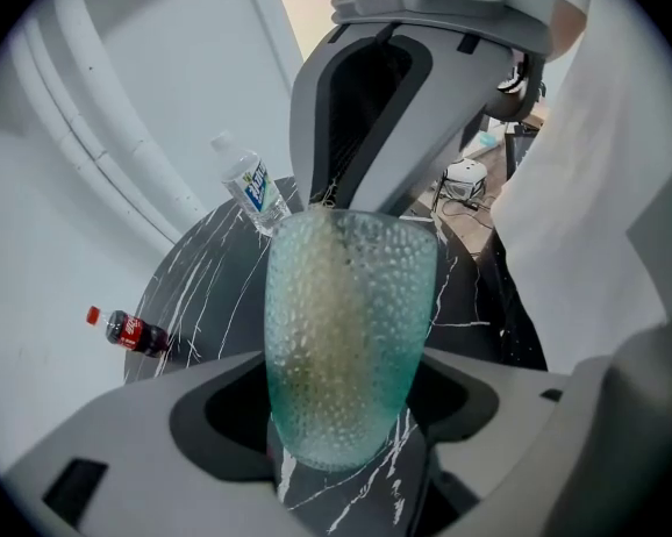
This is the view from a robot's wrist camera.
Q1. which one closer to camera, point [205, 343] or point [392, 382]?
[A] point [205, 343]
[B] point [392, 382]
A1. B

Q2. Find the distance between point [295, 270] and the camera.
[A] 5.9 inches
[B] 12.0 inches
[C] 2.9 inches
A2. C

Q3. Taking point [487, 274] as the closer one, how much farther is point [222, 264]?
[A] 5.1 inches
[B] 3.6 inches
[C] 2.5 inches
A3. A

